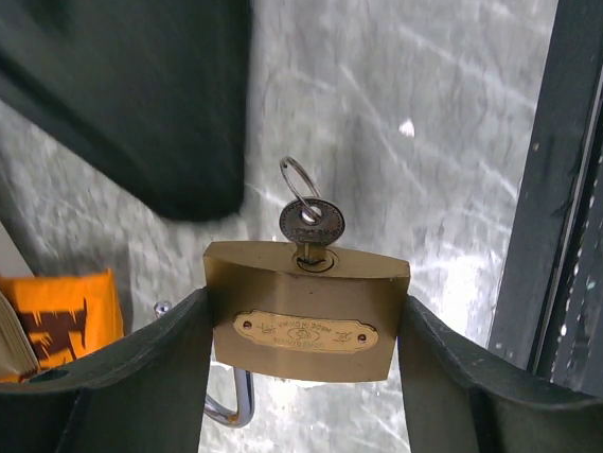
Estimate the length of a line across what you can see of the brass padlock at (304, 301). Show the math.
Real size ≈ 7.3 cm
Opposite edges: (235, 242), (387, 372)
Size in the image = sqrt((387 - 235)^2 + (372 - 242)^2) = 200 px
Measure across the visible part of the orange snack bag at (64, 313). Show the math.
Real size ≈ 5.8 cm
Opposite edges: (21, 323), (118, 303)
Size in the image = sqrt((118 - 21)^2 + (323 - 303)^2) = 99 px
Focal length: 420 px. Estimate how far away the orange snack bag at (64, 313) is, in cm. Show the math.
Depth = focal length * real size / size in the image = 420 * 5.8 / 99 = 24.6 cm
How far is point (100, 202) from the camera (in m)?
0.28
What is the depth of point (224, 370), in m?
0.29
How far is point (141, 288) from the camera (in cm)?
28.6
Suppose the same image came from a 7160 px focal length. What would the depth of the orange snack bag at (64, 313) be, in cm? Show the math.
Depth = focal length * real size / size in the image = 7160 * 5.8 / 99 = 419.5 cm
